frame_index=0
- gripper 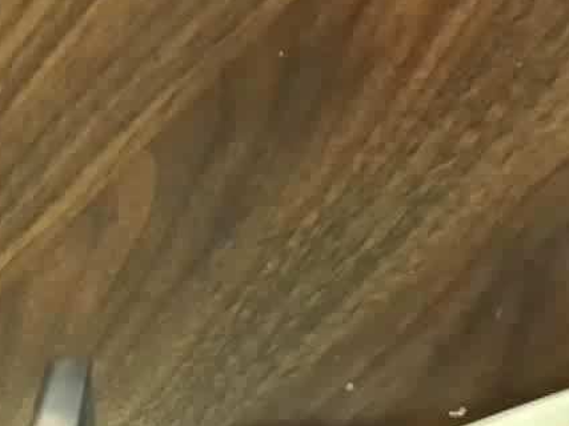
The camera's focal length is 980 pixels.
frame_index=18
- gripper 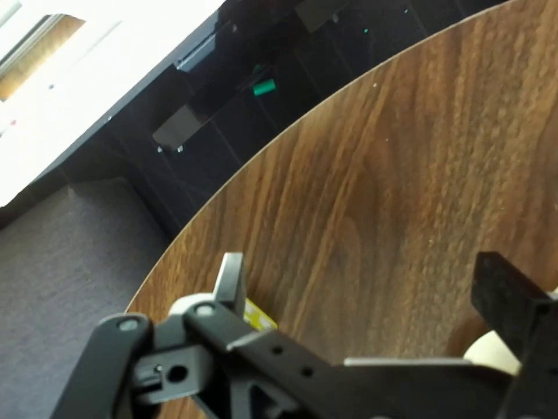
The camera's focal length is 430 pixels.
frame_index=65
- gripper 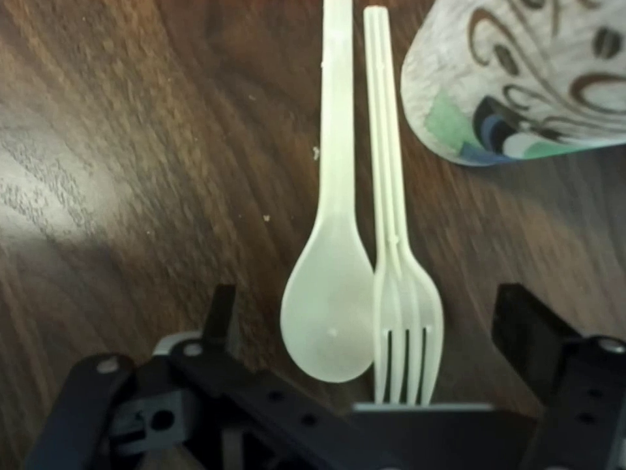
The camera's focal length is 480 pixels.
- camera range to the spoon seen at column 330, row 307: 0.168 meters.
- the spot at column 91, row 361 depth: 0.103 meters.
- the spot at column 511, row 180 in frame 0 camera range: 0.250 meters.
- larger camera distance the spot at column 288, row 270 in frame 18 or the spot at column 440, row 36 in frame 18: The spot at column 288, row 270 in frame 18.
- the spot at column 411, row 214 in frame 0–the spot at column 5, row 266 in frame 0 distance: 0.110 meters.
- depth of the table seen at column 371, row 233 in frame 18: 0.214 meters.
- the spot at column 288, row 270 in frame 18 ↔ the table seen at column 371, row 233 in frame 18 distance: 0.047 meters.
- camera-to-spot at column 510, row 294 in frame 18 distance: 0.134 meters.
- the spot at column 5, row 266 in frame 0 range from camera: 0.265 meters.
